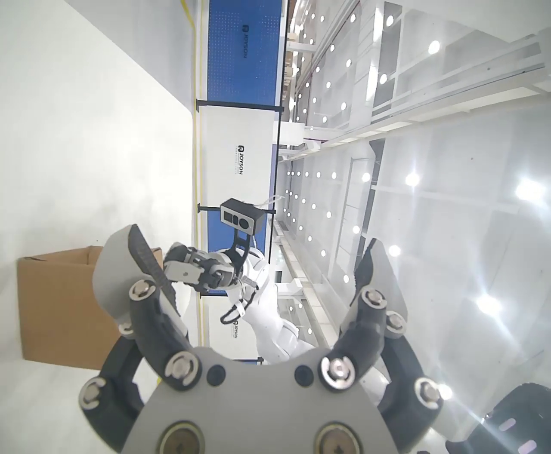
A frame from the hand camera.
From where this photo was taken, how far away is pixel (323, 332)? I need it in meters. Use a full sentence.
From the viewpoint of this photo, pixel (323, 332) is 5.873 meters away.
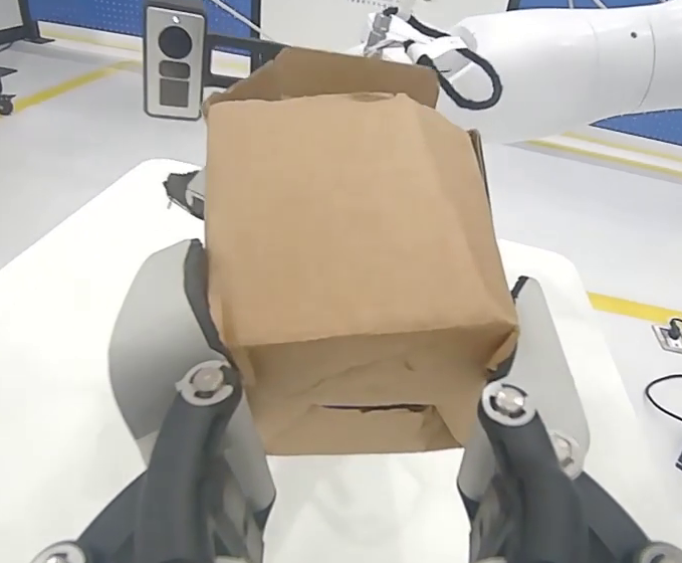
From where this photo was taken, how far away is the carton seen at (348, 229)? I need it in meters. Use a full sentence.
From the viewpoint of this photo, the carton seen at (348, 229) is 0.113 meters away.
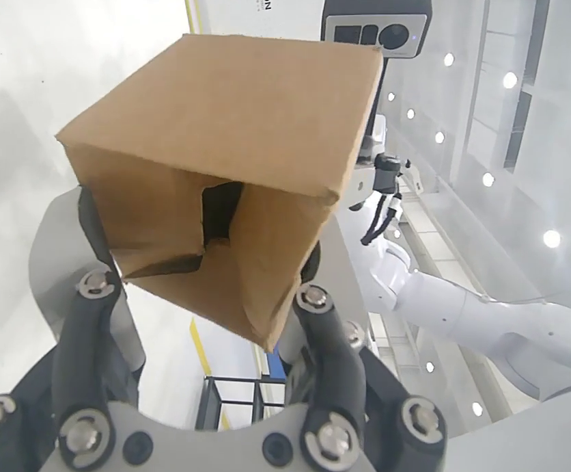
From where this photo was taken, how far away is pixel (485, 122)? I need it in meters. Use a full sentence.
From the viewpoint of this photo, pixel (485, 122) is 5.459 meters away.
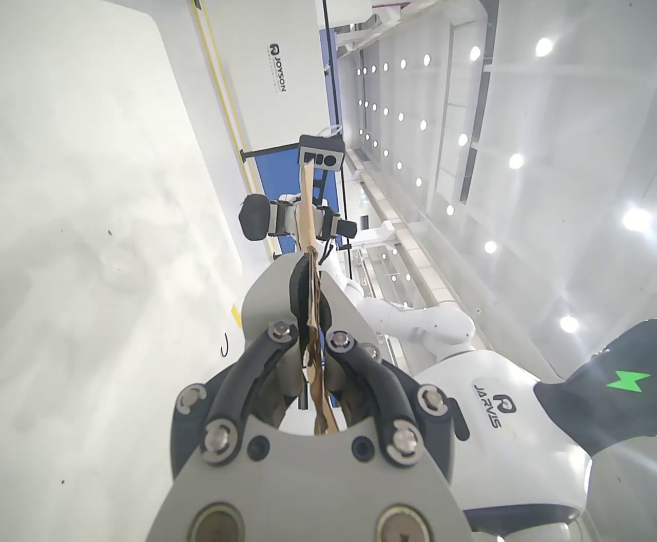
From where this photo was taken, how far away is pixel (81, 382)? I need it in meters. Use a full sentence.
From the viewpoint of this photo, pixel (81, 382) is 0.229 meters away.
